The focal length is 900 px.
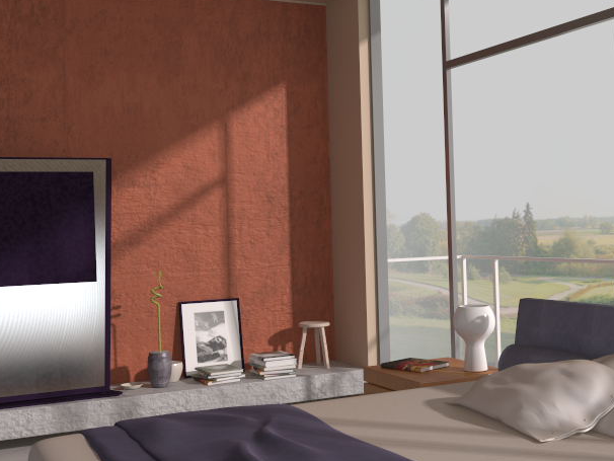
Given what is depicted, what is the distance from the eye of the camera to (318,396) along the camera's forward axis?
260 inches

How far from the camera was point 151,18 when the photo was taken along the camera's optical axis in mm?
6718

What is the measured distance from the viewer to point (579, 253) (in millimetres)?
22506

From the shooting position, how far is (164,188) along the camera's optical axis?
6753 millimetres

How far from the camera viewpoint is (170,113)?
6.77 m

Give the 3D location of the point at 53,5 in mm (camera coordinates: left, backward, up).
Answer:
(1774, -6447, 1583)

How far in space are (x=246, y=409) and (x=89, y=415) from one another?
2474 mm

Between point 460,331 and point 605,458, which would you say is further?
point 460,331

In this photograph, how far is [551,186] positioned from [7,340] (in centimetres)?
1875

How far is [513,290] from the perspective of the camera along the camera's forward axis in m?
23.0

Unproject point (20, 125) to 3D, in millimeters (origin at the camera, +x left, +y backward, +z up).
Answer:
(1957, -6361, 728)

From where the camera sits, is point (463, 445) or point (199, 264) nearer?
point (463, 445)

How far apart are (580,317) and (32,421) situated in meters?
3.53

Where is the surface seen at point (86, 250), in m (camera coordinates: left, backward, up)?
(1.45, -6.11, -0.13)

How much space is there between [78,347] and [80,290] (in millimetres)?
367

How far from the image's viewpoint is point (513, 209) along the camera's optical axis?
2296 centimetres

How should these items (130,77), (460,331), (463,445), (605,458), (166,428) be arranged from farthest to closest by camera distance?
(130,77) → (460,331) → (166,428) → (463,445) → (605,458)

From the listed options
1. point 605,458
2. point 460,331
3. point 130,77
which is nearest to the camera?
point 605,458

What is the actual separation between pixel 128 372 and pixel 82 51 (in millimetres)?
2318

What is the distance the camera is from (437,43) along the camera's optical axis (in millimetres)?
23452

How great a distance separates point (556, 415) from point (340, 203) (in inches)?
158

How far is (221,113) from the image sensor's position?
22.7ft

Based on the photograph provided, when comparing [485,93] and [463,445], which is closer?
[463,445]
